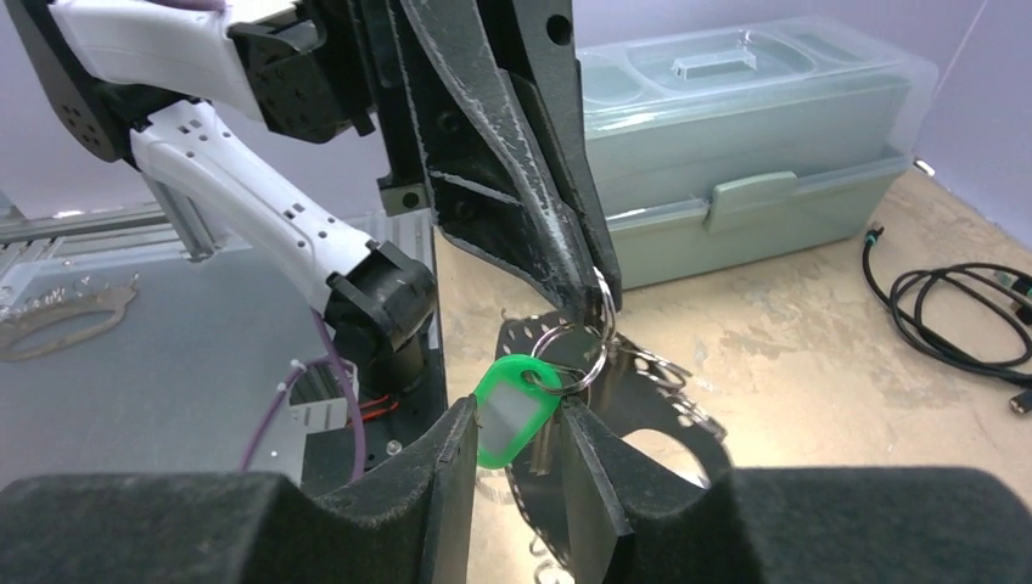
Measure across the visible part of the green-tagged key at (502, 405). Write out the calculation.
Real size ≈ 2.1 cm
Endpoints: (478, 385), (535, 432)
Apparent size = √((535 - 478)² + (432 - 385)²) = 74 px
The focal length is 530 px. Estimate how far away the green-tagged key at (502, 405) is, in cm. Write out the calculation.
Distance = focal length × real size / apparent size = 530 × 2.1 / 74 = 15.0 cm
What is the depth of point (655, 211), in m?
0.523
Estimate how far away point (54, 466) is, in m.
0.474
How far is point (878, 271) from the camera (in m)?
0.613
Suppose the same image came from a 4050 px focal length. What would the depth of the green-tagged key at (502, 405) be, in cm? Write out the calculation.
Distance = focal length × real size / apparent size = 4050 × 2.1 / 74 = 114.9 cm
